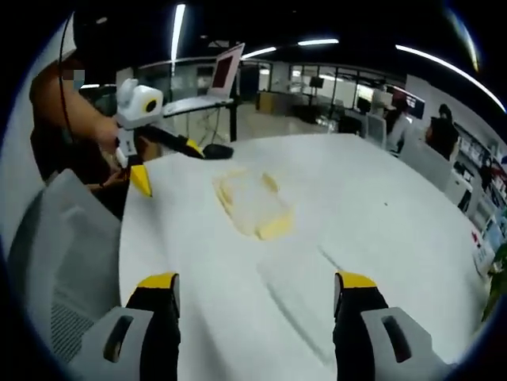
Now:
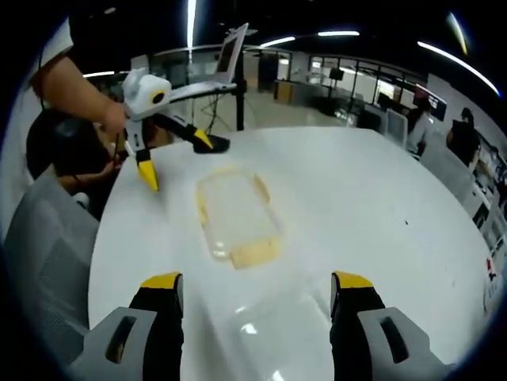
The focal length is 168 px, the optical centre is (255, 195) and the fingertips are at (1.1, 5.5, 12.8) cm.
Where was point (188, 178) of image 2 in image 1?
[201, 181]
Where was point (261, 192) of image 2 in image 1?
[270, 185]
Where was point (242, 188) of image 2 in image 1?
[254, 184]
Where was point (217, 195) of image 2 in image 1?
[234, 191]
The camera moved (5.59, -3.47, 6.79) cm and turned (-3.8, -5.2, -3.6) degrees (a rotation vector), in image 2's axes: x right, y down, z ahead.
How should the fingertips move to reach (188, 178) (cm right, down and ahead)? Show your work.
Same point in image 1: (201, 181)
Lens distortion: too large to triangulate
Depth by eye ≈ 32.8 cm
Right of the camera ≈ -14.1 cm
Down from the camera ≈ -3.6 cm
Offset = (right, down, depth) - fingertips = (-14.1, -3.6, 32.8) - (1.1, 5.5, 12.8) = (-15.2, -9.1, 20.0) cm
If I closed now, would that point be between the fingertips? no
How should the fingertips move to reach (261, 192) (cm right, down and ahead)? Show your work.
Same point in image 1: (270, 185)
Lens distortion: small
Without the rotation = (270, 185) rotated by (3.8, 5.2, 3.6) degrees = (287, 175)
Shift in x = 287 - 261 = 26 px
Pixels from centre = 287 - 255 = 32 px
Depth = (focal length * move right - pixels from centre * move ahead) / shift = (168 * 5.59 - 32 * 6.79) / 26 = (939.12 - 217.28) / 26 = 721.84 / 26 = 27.8 cm
Right of the camera = (x - centre x) * depth / focal length = (261 - 255) * 27.8 / 168 = 1.0 cm
Down from the camera = (y - centre y) * depth / focal length = (192 - 195) * 27.8 / 168 = -0.5 cm
Offset = (right, down, depth) - fingertips = (1.0, -0.5, 27.8) - (1.1, 5.5, 12.8) = (-0.1, -6.0, 15.0) cm
If I closed now, would that point be between the fingertips? no
